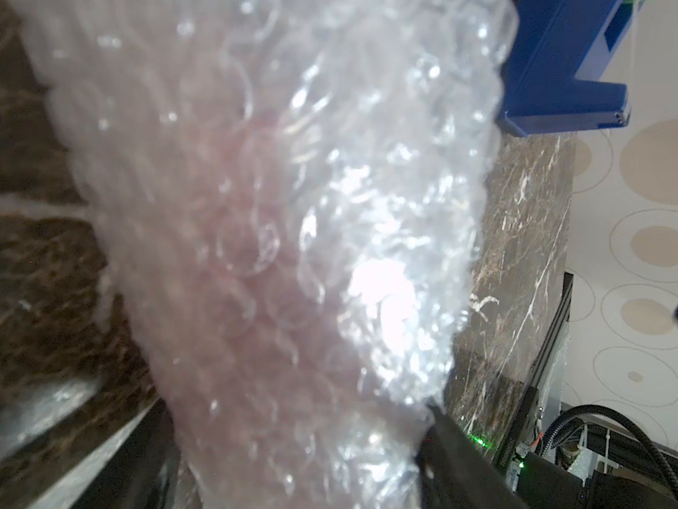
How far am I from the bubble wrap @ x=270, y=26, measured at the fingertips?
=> ~86 mm
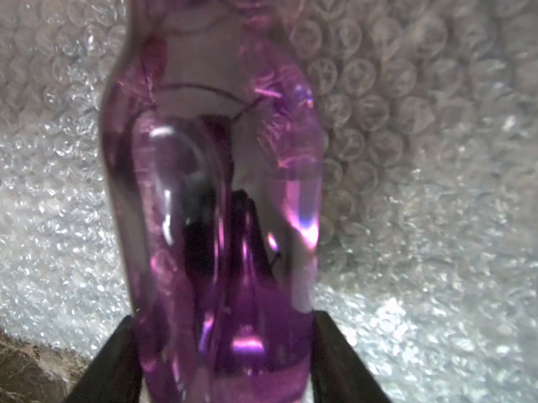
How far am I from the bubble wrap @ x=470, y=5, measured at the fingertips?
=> ~108 mm
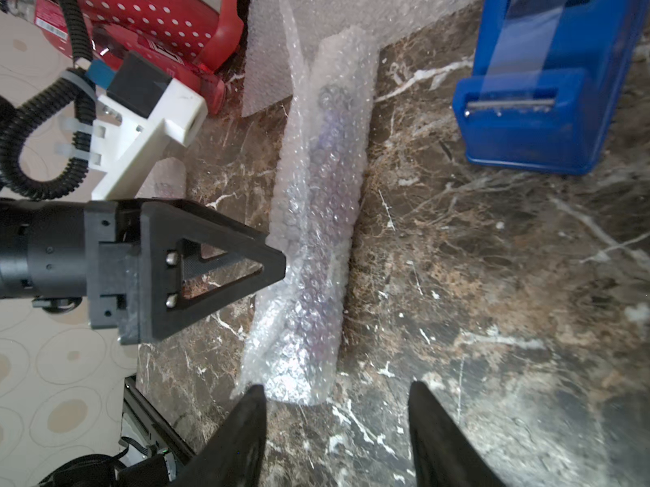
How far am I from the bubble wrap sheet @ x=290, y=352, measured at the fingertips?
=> ~110 mm
